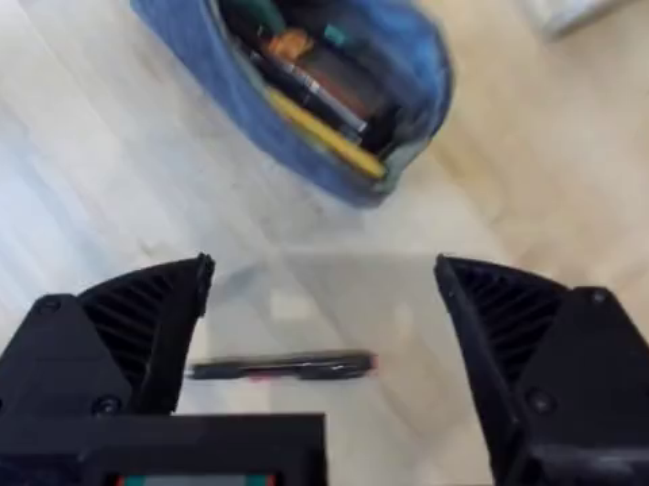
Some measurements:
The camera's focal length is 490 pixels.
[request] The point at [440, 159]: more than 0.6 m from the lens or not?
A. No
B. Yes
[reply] A. No
